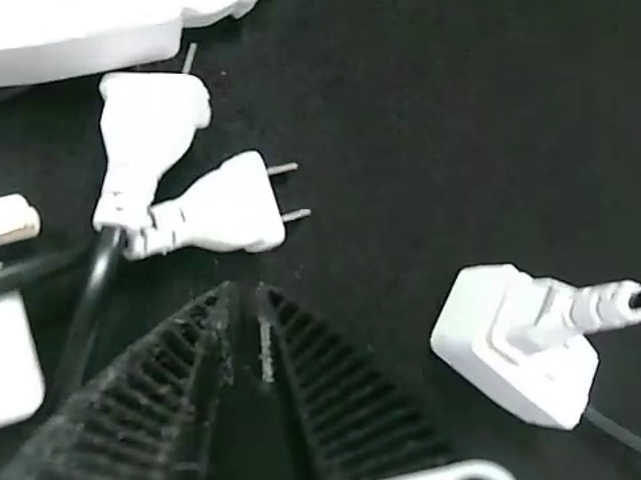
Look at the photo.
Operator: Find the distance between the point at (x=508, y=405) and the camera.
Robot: 7.1 inches
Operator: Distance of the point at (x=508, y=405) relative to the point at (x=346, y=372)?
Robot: 3.8 inches
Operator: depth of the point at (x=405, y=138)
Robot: 7.1 inches
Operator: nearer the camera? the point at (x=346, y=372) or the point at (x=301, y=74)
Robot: the point at (x=346, y=372)
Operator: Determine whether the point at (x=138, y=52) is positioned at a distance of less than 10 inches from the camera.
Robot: yes
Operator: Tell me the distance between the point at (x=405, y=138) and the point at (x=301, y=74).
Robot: 1.5 inches
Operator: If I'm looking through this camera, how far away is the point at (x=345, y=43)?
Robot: 6.9 inches
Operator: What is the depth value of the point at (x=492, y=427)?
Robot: 7.4 inches
